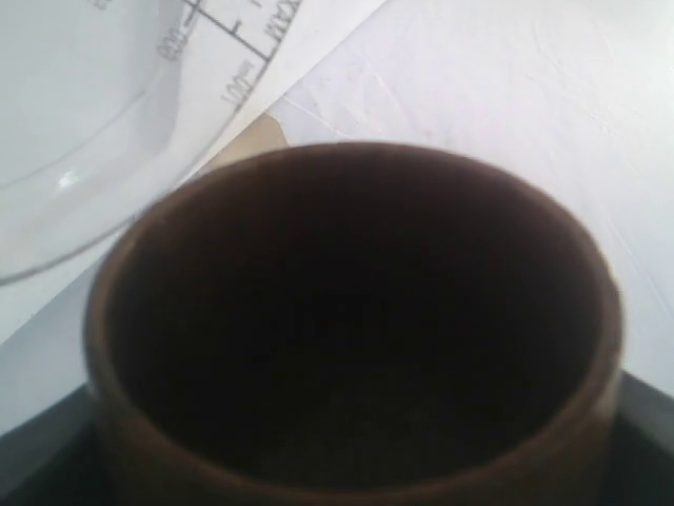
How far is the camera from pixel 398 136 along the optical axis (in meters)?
0.741

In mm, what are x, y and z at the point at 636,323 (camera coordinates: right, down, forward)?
(350, 109, 609)

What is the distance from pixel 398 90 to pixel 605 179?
12.30 inches

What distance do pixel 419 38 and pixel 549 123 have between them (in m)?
0.244

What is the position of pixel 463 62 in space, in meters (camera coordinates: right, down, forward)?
(0.200, -0.259, 0.813)

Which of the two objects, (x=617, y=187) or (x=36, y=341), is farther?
(x=617, y=187)

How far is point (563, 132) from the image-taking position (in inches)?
29.45

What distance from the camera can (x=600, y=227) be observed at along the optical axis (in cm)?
67.1

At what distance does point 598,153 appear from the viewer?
0.727 meters

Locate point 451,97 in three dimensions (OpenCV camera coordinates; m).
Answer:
(0.173, -0.197, 0.779)

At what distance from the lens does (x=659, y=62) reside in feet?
2.657

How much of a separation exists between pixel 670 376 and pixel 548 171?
290 millimetres

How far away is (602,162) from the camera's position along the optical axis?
28.31 inches

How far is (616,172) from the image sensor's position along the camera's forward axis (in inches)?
27.93

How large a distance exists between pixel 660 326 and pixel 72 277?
24.88 inches

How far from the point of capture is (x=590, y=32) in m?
0.844

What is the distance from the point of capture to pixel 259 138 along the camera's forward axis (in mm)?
667

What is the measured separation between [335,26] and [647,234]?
472mm

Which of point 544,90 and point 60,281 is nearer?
point 60,281

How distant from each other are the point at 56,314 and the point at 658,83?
0.858 metres
